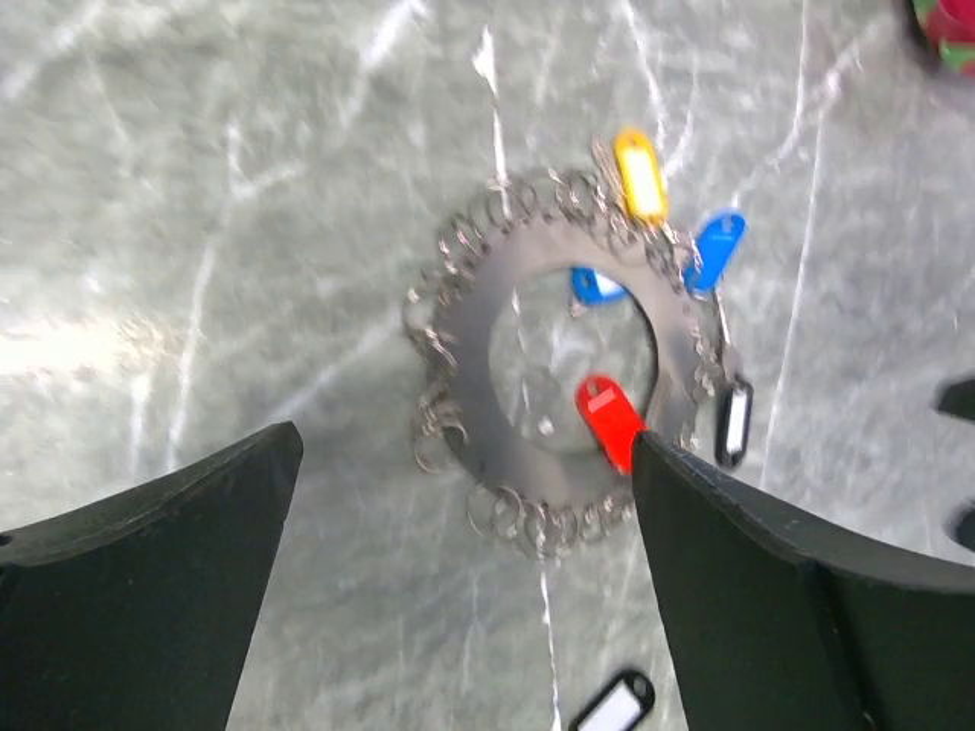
Which is farther from the fingertips of the gripper in this image, the metal disc at (540, 247) or the blue-headed key at (719, 239)? Answer: blue-headed key
In the image, to move the red key at (604, 404) to the metal disc at (540, 247), is the direction down or up? Answer: up
Which way along the left-right axis of the frame is the yellow tag at (645, 197) from the hand? Answer: right
In this wrist camera shot, should the red key at (604, 404) be moved to the right or to the left to line up with the gripper? Answer: left
Up or down in the image: which way must the yellow tag at (645, 197) move to reach the red key at (604, 404)? Answer: down
Would 3 in of travel straight ahead put the fingertips further forward than the yellow tag at (645, 197)? Return a boolean. Answer: False
